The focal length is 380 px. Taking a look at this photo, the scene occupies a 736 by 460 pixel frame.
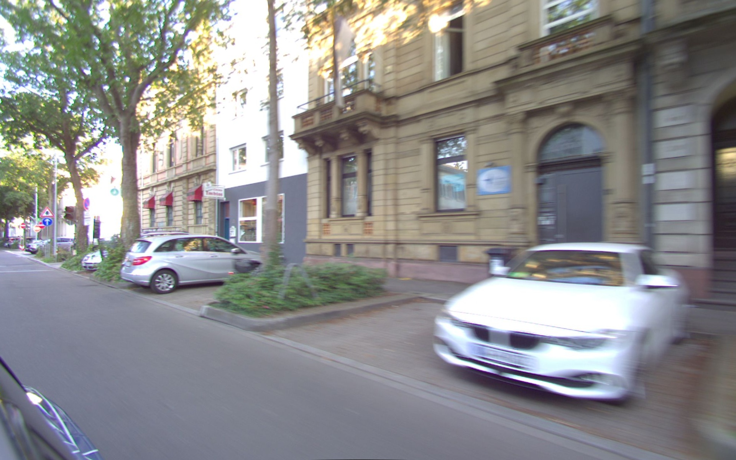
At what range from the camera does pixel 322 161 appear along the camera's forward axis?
49.3 feet

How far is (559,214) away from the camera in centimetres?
922

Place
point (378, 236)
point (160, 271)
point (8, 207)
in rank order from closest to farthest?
point (160, 271) < point (378, 236) < point (8, 207)

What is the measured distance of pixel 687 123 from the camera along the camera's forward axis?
7.19 meters

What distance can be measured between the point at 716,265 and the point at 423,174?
7004 millimetres

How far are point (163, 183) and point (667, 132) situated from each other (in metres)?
27.6

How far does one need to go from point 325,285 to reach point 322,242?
22.0 feet

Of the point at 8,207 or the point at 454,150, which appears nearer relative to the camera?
the point at 454,150

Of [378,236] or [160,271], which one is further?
[378,236]

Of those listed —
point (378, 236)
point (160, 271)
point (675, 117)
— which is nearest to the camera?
point (675, 117)

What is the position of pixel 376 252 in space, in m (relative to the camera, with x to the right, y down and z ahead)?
(0.46, 0.77, 12.70)

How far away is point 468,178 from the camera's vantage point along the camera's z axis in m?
10.7

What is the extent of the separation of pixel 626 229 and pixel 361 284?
5.55 metres

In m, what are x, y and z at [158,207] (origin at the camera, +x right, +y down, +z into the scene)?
(-14.84, -1.48, 27.92)

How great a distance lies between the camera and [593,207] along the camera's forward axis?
874cm

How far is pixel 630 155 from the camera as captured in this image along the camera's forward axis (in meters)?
7.82

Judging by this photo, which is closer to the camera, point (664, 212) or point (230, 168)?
point (664, 212)

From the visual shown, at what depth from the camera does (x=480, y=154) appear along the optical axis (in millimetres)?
10490

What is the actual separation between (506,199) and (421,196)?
2.72m

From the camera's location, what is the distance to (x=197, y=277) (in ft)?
35.5

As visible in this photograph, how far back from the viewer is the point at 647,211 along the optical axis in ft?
25.9

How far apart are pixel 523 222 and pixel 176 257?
909cm

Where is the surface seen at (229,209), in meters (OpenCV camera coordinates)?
(-7.66, -1.10, 22.13)
